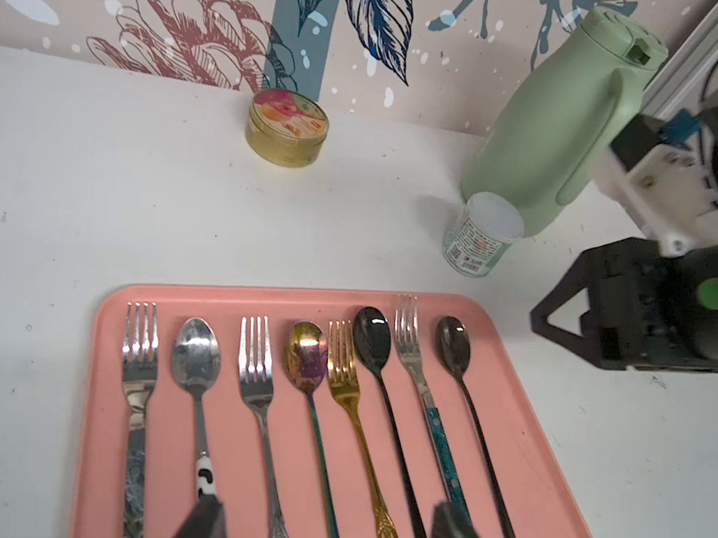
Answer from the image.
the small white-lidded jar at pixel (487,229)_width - 6 cm
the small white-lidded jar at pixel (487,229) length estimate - 9 cm
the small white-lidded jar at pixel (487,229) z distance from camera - 51 cm
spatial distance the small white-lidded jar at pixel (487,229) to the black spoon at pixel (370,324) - 18 cm
